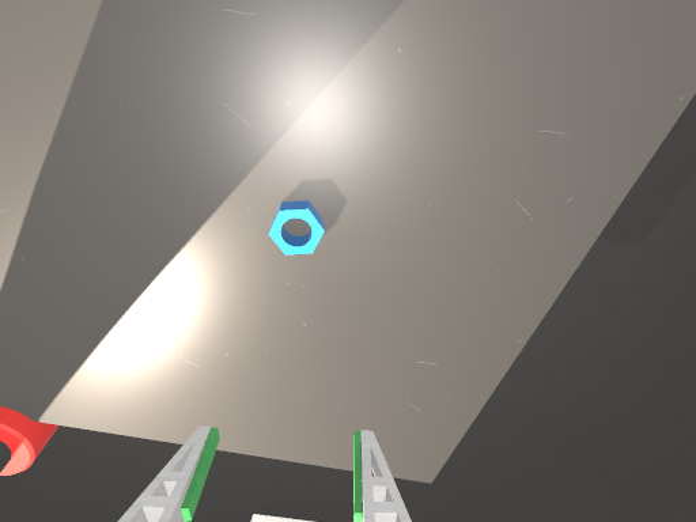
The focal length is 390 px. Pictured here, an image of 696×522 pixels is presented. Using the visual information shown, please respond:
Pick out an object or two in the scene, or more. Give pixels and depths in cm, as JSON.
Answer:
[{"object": "nut", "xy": [290, 239], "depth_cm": 32.0}]

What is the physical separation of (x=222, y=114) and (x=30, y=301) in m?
0.246

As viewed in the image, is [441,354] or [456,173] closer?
[456,173]

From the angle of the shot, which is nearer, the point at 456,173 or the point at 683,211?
the point at 456,173

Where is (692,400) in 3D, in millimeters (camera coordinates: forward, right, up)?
(1492, 1333, -539)

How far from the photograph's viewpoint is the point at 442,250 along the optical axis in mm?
345

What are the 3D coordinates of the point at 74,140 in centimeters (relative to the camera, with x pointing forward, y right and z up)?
(28.4, -20.2, 8.9)

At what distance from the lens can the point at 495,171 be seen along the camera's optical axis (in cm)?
31.4

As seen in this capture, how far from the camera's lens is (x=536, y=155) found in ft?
1.018

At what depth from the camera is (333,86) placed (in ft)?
0.911

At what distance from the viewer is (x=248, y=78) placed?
0.272 meters

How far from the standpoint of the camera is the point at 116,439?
4.609 ft

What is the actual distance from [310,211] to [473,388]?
277mm

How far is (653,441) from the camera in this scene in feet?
5.235

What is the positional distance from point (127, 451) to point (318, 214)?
1.566 m

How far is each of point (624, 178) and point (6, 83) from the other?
1.554 ft

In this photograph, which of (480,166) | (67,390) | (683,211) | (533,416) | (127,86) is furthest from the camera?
(533,416)

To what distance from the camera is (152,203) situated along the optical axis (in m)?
0.310
